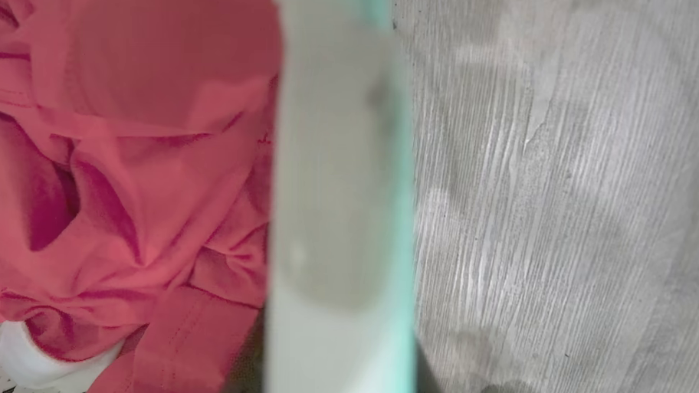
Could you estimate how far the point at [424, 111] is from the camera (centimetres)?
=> 28.5
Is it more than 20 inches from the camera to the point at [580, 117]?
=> No.
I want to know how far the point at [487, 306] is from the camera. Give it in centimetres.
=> 32.8
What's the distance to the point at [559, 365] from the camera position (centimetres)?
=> 32.9
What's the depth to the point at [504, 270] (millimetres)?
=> 315
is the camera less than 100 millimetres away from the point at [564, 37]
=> No.
